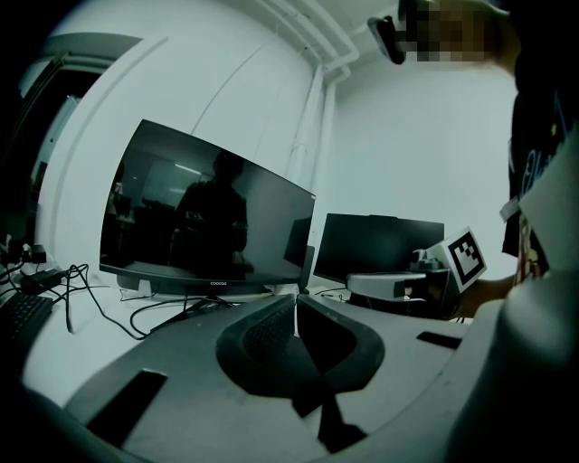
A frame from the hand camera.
is the spot at pixel (285, 258) behind the spot at pixel (304, 174) depth-wise
Write 1 for yes and 0 for no.
0
Which is farther from the spot the photo was taken from, the monitor at (204, 218) or the spot at pixel (353, 171)? Reply in plain English.
The spot at pixel (353, 171) is more distant.
Is the spot at pixel (174, 194) more remote from the camera than the spot at pixel (398, 135)? Write 1 for yes and 0 for no.
0
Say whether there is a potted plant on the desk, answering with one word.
No
Estimate, in the real 3D scene, the distance from the monitor at (204, 218) to the spot at pixel (398, 135). Reply in plain English.
roughly 1.22 meters
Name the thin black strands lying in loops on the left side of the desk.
Black cables
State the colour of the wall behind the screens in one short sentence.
The wall is white.
